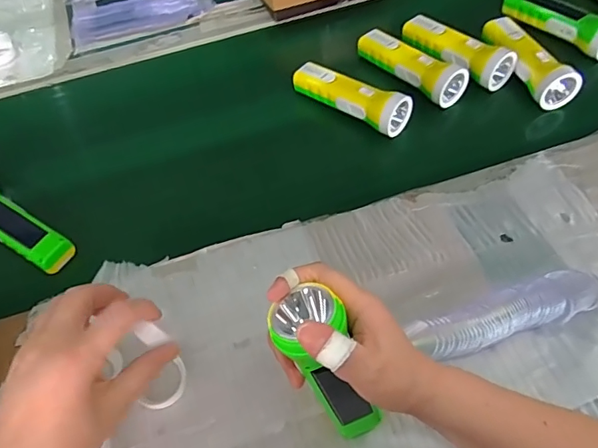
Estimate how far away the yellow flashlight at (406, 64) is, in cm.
63.5
